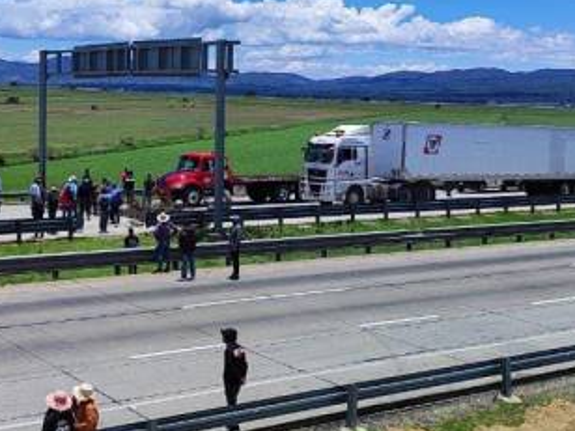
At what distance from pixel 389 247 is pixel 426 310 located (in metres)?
11.2

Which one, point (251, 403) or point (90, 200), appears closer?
point (251, 403)

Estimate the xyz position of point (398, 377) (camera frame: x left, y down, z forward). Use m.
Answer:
(-1.63, 2.38, 16.74)

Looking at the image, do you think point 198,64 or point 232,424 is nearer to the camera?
point 232,424

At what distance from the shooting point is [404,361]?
2038 cm

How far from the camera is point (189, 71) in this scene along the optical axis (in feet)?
128

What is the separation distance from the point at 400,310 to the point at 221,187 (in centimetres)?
1222

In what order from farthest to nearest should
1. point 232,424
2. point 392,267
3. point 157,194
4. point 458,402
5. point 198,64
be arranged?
point 157,194
point 198,64
point 392,267
point 458,402
point 232,424

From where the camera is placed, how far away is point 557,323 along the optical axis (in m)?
24.2

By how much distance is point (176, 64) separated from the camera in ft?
132

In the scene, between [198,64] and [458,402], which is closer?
[458,402]

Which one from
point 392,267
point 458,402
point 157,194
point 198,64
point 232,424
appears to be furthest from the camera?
point 157,194

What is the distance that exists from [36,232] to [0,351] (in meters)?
15.7

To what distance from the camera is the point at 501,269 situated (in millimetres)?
32301

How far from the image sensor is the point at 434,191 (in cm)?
5185

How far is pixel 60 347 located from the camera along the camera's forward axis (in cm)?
2059

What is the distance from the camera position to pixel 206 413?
1468 centimetres

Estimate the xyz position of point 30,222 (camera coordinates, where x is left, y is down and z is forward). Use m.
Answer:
(7.79, 0.23, 34.58)

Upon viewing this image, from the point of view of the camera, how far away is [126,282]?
28.3 metres

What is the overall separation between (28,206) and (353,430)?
110 feet

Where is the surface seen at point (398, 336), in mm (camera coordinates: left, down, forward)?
(-2184, 2386, 22440)

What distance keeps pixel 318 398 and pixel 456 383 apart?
3.17m

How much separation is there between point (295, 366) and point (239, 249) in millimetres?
10691
